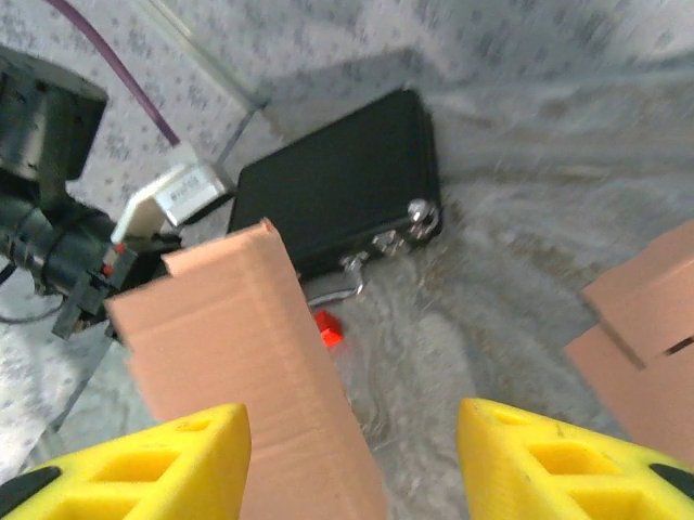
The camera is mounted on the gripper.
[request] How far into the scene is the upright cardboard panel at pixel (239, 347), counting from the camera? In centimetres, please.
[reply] about 10.3 cm
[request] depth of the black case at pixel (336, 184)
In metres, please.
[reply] about 0.498 m
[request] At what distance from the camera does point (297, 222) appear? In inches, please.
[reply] about 19.9 in
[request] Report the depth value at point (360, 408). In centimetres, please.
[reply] about 41.9 cm
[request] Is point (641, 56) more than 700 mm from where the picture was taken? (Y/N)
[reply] N
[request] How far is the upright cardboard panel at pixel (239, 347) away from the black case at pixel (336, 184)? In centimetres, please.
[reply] about 41.0 cm
